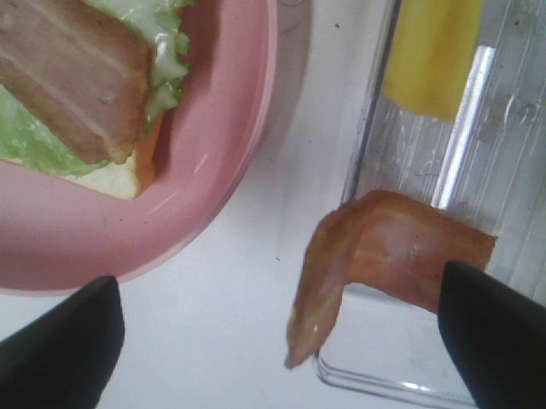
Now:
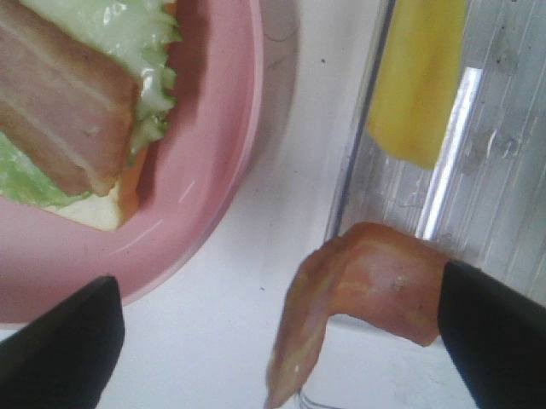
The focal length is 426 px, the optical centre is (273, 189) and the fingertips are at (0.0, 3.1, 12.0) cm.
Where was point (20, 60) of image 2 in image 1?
[34, 27]
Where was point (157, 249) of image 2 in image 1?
[173, 219]
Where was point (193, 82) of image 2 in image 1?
[206, 48]
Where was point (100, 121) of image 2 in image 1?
[115, 88]
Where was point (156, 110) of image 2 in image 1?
[170, 77]
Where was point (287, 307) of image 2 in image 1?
[307, 264]
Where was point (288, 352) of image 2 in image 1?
[308, 310]
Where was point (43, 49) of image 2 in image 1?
[57, 16]
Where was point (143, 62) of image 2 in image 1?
[157, 27]
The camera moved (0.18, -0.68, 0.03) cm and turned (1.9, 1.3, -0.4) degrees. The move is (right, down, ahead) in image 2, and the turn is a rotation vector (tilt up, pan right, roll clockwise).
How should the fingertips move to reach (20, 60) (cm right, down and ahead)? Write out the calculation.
Same point in image 1: (34, 27)
Lens distortion: small
With the camera's turn undone = (34, 27) rotated by (-1.9, -1.3, 0.4) degrees = (25, 39)
Shift in y = 39 - 60 = -21 px
Pixels from centre = 39 - 189 = -150 px
Depth = (focal length * move down - pixels from centre * move ahead) / shift = (426 * (-0.68) - (-150) * 0.03) / (-21) = (-289.68 - (-4.5)) / (-21) = -285.18 / (-21) = 13.6 cm
Right of the camera = (x - centre x) * depth / focal length = (20 - 273) * 13.6 / 426 = -8.1 cm
Down from the camera = (y - centre y) * depth / focal length = (60 - 189) * 13.6 / 426 = -4.1 cm
Offset = (right, down, depth) - fingertips = (-8.1, -4.1, 13.6) - (0.0, 3.1, 12.0) = (-8.1, -7.2, 1.6) cm
Between the fingers? no
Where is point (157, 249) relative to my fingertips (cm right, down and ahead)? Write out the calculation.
Same point in image 1: (173, 219)
Lens distortion: small
With the camera's turn undone = (173, 219) rotated by (-1.9, -1.3, 0.4) degrees = (162, 233)
Shift in y = 233 - 249 = -16 px
Pixels from centre = 233 - 189 = 44 px
Depth = (focal length * move down - pixels from centre * move ahead) / shift = (426 * (-0.68) - 44 * 0.03) / (-16) = (-289.68 - 1.32) / (-16) = -291 / (-16) = 18.2 cm
Right of the camera = (x - centre x) * depth / focal length = (157 - 273) * 18.2 / 426 = -5.0 cm
Down from the camera = (y - centre y) * depth / focal length = (249 - 189) * 18.2 / 426 = 2.6 cm
Offset = (right, down, depth) - fingertips = (-5.0, 2.6, 18.2) - (0.0, 3.1, 12.0) = (-5.0, -0.5, 6.2) cm
Between the fingers? no
